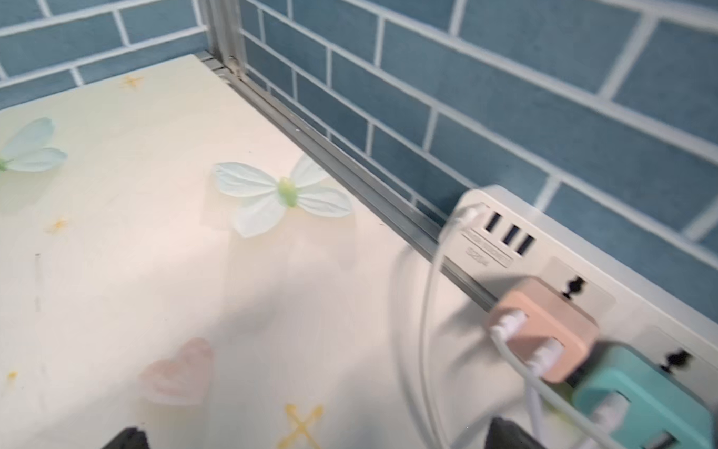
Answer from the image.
> what depth is pixel (318,12) at
32.0 cm
> what depth is pixel (66,152) at
27.3 cm
> what depth is pixel (646,65) at
17.4 cm
> what depth is pixel (547,101) at
21.0 cm
> what depth is pixel (240,192) at
26.5 cm
> what depth is pixel (713,366) at
18.2 cm
> Please report the distance between the lens and pixel (705,152).
17.2 cm
